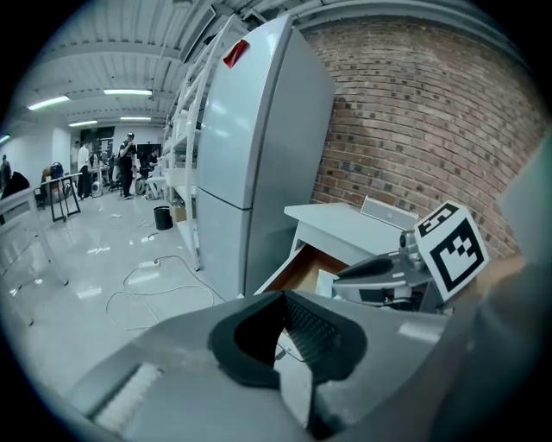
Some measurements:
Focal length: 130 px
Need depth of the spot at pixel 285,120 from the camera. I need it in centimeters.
The distance between the lens and the spot at pixel 285,120 is 41.7 centimeters.
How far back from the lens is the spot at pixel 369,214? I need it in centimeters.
The spot at pixel 369,214 has a depth from the camera of 50.5 centimeters.
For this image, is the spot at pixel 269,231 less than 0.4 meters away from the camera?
No
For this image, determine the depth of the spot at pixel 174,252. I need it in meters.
The spot at pixel 174,252 appears at a camera distance of 1.019 meters.
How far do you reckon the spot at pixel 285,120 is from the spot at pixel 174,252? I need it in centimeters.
Measured point to point, the spot at pixel 285,120 and the spot at pixel 174,252 are 135.7 centimeters apart.
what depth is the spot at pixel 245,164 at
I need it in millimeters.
The estimated depth of the spot at pixel 245,164 from the camera is 383 millimeters.
